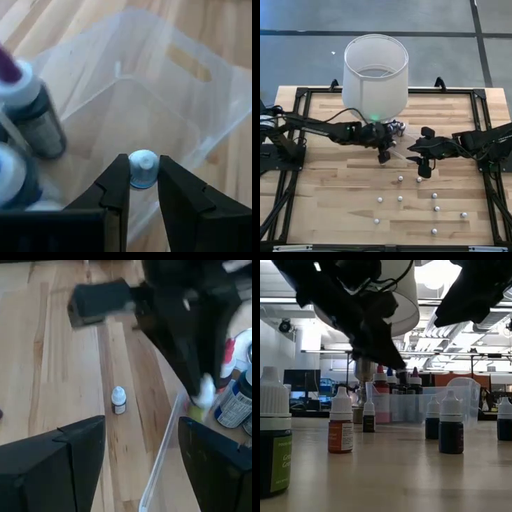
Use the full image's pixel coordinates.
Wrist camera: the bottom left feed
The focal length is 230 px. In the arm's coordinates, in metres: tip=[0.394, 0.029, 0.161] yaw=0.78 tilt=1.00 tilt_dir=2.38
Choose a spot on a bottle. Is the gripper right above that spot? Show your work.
Bottle: pixel (201, 396)
Where the gripper would land: (139, 494)
Error right in the image: about 0.051 m
Error up in the image: about 0.053 m
Image right, in the arm's axes = (cos(yaw), sin(yaw)) = (cos(0.78), sin(0.78)) = (0.711, 0.703)
Image up, in the arm's axes = (-sin(yaw), cos(yaw)) = (-0.703, 0.711)
Move = error right * image right + error up * image up = 0.051 * (0.711, 0.703) + 0.053 * (-0.703, 0.711) = (-0.001, 0.074) m
New position = tip + move = (0.394, 0.029) + (-0.001, 0.074) = (0.393, 0.103) m
Distance to move = sqrt((-0.001)^2 + 0.074^2) = 0.074 m
Lined up (within 0.02 m)? 0.074 >= 0.02, so no
